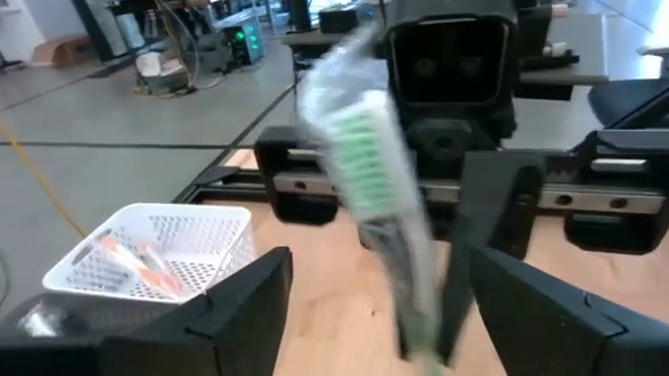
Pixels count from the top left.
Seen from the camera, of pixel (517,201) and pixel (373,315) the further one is pixel (373,315).
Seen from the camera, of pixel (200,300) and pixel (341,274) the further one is pixel (341,274).
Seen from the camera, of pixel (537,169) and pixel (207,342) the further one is pixel (537,169).
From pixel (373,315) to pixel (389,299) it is 0.028 m.
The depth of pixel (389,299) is 0.418 m.
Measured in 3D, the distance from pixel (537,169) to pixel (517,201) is 0.014 m.
